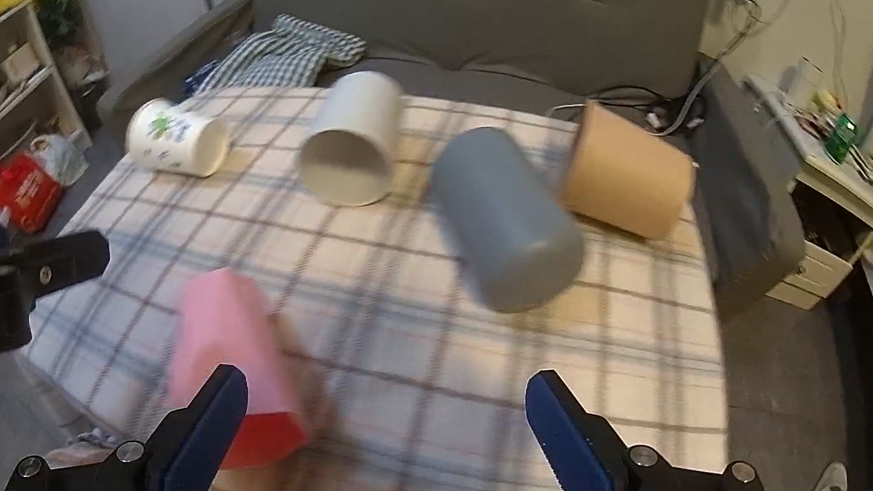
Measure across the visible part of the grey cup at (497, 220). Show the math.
Actual span: about 6.2 cm
Opposite edges: (457, 241), (551, 194)
Apparent span = sqrt((551 - 457)^2 + (241 - 194)^2) = 105 px
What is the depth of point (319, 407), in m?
0.207
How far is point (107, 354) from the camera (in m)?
0.227
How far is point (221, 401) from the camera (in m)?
0.091
